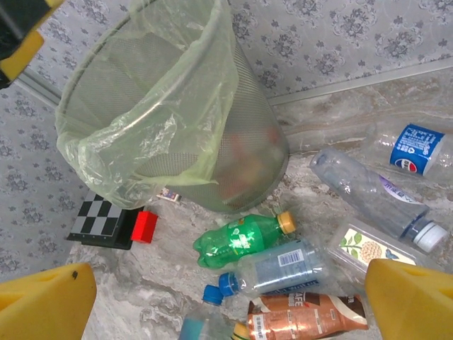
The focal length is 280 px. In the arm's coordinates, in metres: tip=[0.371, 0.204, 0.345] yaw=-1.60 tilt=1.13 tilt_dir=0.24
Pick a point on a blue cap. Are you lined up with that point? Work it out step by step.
Blue cap: at (213, 295)
Going straight down, the gripper lands at: (368, 337)
Offset right in the picture ≈ -0.188 m
Offset up in the picture ≈ 0.060 m
Picture right, in the arm's axes = (cos(yaw), sin(yaw)) = (cos(-1.60), sin(-1.60)) = (-0.029, -1.000)
Picture up, in the arm's axes = (-sin(yaw), cos(yaw)) = (1.000, -0.029)
Move = offset right × picture right + offset up × picture up = -0.188 × (-0.029, -1.000) + 0.060 × (1.000, -0.029) = (0.065, 0.186) m
Goal = tip + move = (0.371, 0.204) + (0.065, 0.186) = (0.436, 0.390) m
Length of the move = √(0.065² + 0.186²) = 0.197 m
Lined up (within 0.02 m)? 0.197 ≥ 0.02, so no
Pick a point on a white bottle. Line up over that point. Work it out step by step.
White bottle: at (384, 205)
Going straight down, the gripper lands at: (368, 337)
Offset right in the picture ≈ 0.064 m
Offset up in the picture ≈ 0.132 m
Picture right, in the arm's axes = (cos(yaw), sin(yaw)) = (cos(-1.60), sin(-1.60)) = (-0.029, -1.000)
Picture up, in the arm's axes = (-sin(yaw), cos(yaw)) = (1.000, -0.029)
Move = offset right × picture right + offset up × picture up = 0.064 × (-0.029, -1.000) + 0.132 × (1.000, -0.029) = (0.130, -0.068) m
Goal = tip + move = (0.371, 0.204) + (0.130, -0.068) = (0.501, 0.136) m
Length of the move = √(0.130² + (-0.068)²) = 0.147 m
Lined up to begin with (within 0.02 m)? 0.147 ≥ 0.02, so no
